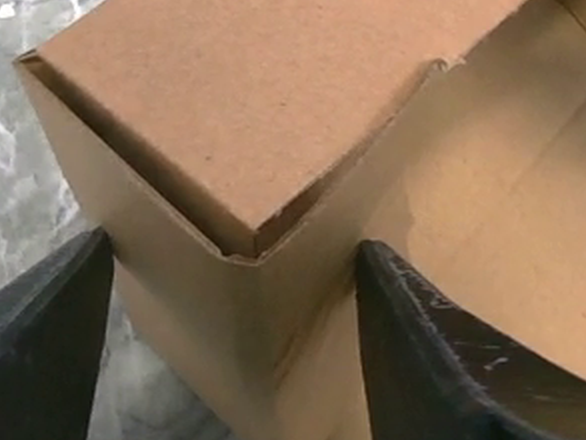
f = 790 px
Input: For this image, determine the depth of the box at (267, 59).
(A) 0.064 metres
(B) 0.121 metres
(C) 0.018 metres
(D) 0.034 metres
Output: (B) 0.121 metres
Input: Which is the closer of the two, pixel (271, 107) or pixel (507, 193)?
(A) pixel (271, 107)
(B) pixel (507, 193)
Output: (A) pixel (271, 107)
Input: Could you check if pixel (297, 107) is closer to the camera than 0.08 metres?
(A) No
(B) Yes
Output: (A) No
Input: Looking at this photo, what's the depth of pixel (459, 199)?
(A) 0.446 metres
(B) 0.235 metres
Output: (B) 0.235 metres
